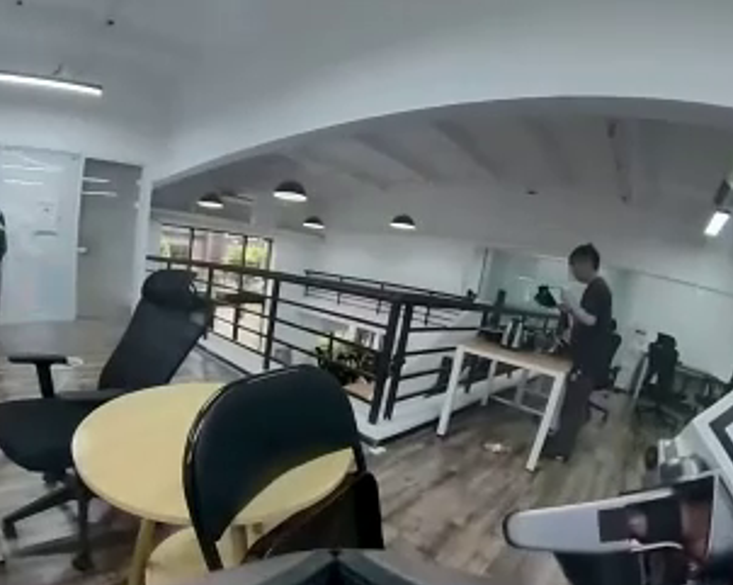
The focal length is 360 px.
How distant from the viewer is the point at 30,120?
3485mm

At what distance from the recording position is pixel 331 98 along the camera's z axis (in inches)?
108.16

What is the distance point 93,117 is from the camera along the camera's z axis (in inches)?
159.98

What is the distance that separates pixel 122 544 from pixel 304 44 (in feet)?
12.02

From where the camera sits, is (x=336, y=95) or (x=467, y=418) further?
(x=467, y=418)

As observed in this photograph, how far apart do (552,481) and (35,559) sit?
279.9 centimetres

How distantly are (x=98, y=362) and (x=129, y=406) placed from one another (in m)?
3.06

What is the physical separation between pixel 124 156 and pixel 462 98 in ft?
15.12

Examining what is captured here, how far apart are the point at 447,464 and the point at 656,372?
12.822 feet

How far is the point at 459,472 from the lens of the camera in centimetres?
206.8

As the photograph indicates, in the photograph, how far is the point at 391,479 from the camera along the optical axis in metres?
1.85

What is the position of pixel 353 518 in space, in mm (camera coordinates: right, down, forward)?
(-23, 489, 698)

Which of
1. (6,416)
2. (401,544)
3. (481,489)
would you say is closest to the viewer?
(6,416)

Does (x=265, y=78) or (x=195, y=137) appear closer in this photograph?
(x=265, y=78)

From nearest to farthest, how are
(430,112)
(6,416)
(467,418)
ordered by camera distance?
(6,416) < (430,112) < (467,418)

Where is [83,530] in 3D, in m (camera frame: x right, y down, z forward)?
(-0.992, 0.790, 0.880)

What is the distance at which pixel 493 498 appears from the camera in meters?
1.80

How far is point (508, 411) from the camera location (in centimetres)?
348.9

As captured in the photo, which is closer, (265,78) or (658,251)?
(265,78)

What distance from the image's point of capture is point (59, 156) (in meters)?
3.90

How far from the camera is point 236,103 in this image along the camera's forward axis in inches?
142.41

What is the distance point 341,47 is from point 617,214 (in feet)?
17.65

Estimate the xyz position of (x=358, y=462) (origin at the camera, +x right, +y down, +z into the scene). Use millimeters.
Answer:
(-15, 376, 754)
